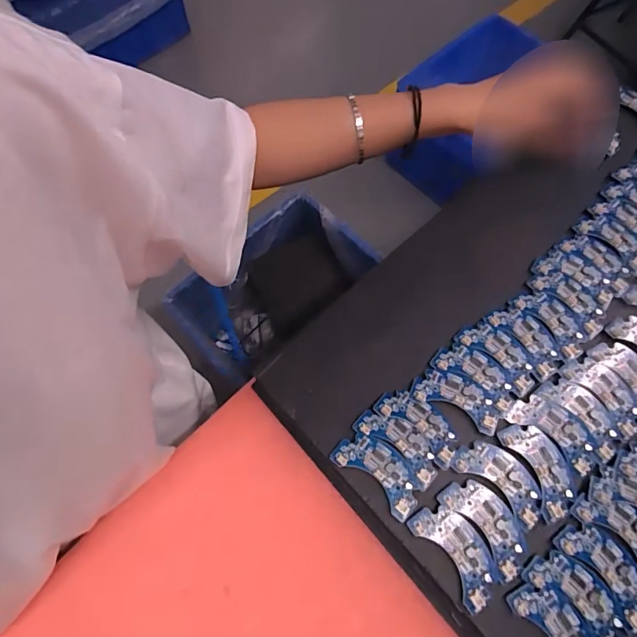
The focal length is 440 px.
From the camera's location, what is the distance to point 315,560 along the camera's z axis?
353 mm

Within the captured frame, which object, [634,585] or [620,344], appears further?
[620,344]

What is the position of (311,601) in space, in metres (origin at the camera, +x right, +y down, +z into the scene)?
(-0.005, 0.217, 0.342)

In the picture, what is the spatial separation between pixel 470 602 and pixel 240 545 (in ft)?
0.574

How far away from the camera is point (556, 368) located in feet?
1.117

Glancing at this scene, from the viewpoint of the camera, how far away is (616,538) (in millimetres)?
296

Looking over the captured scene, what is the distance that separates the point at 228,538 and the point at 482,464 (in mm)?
206

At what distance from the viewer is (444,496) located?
30.9cm

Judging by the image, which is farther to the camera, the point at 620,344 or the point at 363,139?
the point at 363,139

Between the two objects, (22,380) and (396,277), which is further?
(396,277)

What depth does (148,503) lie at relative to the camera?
365 mm

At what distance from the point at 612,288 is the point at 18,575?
0.460 metres

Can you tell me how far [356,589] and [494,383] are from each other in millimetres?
191

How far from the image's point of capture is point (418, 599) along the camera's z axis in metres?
0.336

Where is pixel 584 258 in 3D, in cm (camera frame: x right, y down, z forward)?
(22.8, -5.1, 37.8)

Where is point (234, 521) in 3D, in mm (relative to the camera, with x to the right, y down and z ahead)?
(-68, 164, 361)

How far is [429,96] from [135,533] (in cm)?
44.1

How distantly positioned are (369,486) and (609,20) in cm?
186.9

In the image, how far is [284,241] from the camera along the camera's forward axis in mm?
1064

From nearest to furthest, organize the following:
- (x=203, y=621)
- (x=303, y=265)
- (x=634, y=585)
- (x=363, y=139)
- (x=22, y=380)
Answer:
(x=22, y=380) → (x=634, y=585) → (x=203, y=621) → (x=363, y=139) → (x=303, y=265)

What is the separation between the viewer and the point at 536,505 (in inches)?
11.94

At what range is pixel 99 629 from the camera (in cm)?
33.2

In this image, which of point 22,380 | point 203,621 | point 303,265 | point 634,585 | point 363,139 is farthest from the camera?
point 303,265
